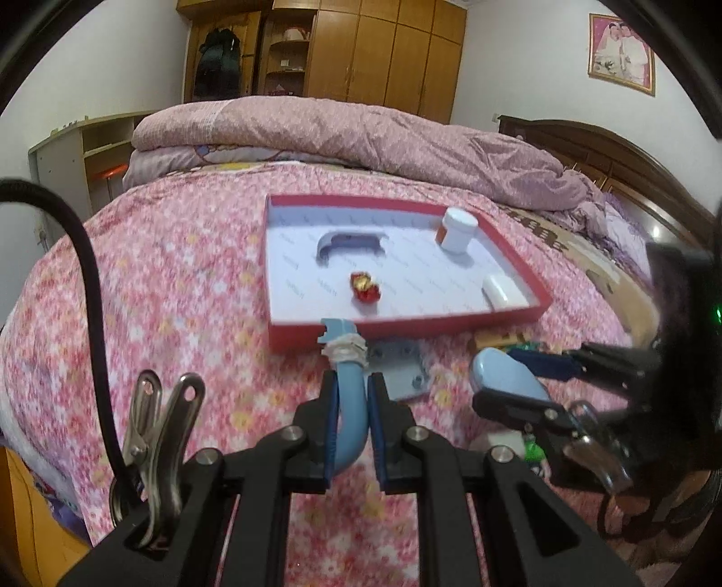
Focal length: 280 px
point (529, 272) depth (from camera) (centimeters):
27.1
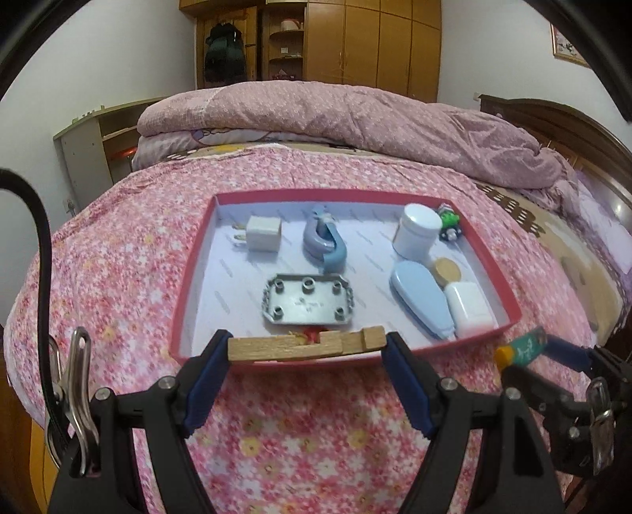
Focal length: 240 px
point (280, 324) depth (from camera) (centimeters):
17.0
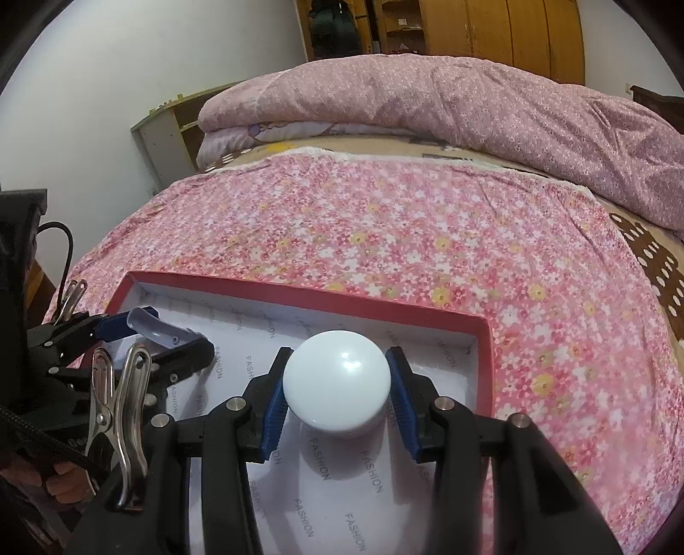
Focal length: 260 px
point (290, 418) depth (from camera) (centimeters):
12.6
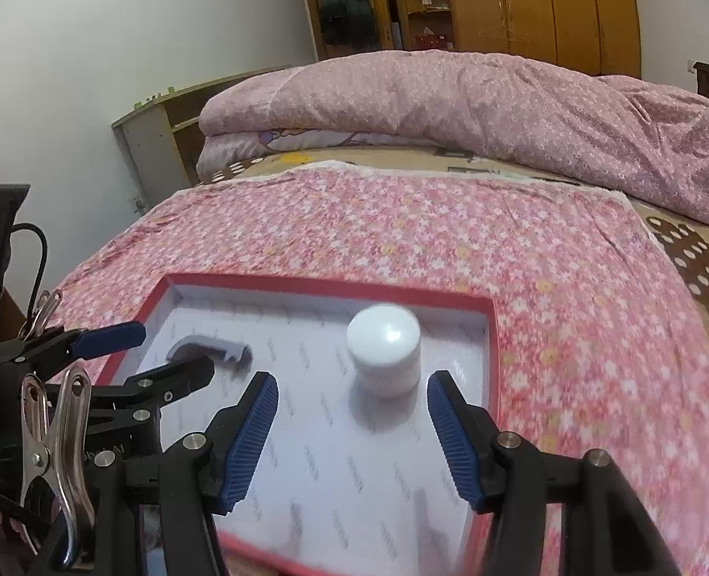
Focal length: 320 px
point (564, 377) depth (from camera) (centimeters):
16.7
